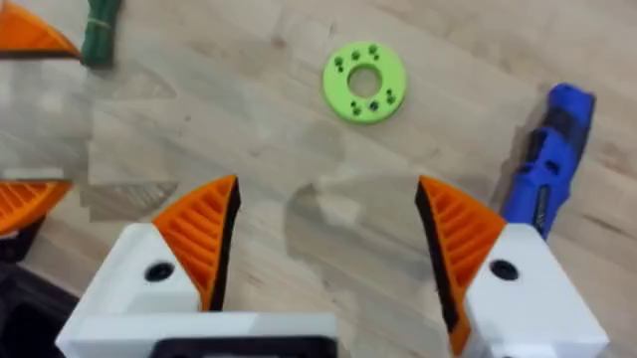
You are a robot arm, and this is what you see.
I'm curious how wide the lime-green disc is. 3.5 inches.
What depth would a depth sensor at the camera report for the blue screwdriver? 14.4 inches.
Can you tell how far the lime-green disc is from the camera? 15.8 inches.
